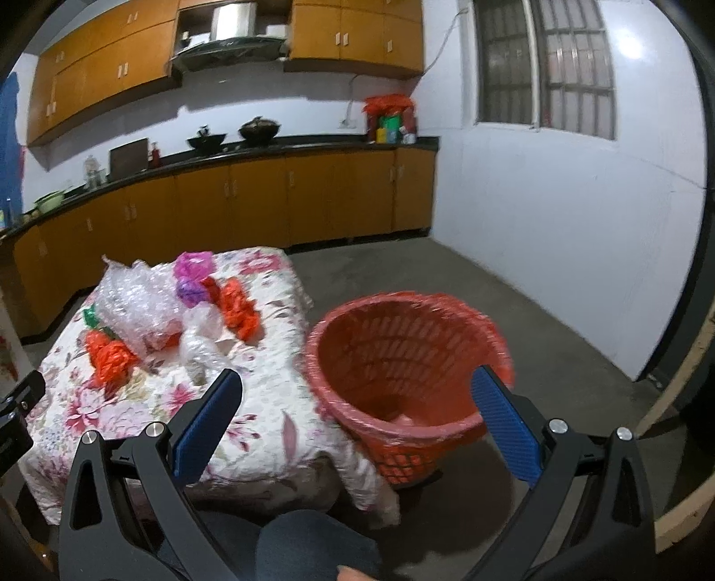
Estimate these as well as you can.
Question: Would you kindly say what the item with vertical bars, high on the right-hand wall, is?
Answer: A barred window.

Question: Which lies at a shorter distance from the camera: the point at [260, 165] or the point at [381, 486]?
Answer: the point at [381, 486]

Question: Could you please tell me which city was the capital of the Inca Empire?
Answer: Cusco.

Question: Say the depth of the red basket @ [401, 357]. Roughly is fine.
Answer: approx. 50 cm

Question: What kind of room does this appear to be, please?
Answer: A kitchen.

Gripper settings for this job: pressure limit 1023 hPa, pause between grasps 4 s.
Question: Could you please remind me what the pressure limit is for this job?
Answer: The pressure limit is 1023 hPa.

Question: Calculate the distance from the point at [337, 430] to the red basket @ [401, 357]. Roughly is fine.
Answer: approx. 26 cm

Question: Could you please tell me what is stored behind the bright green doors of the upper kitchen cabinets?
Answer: The cabinet doors are orange-brown, not green.

